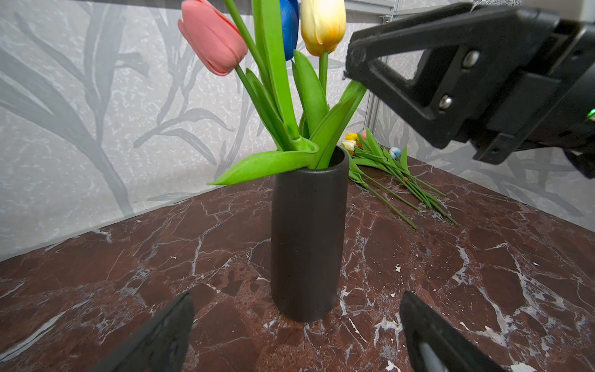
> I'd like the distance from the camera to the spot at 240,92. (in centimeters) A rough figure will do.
52 cm
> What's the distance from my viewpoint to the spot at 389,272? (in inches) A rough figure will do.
14 in
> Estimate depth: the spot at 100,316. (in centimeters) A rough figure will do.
29 cm
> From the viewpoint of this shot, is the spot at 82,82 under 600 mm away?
yep
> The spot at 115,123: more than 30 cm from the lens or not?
yep
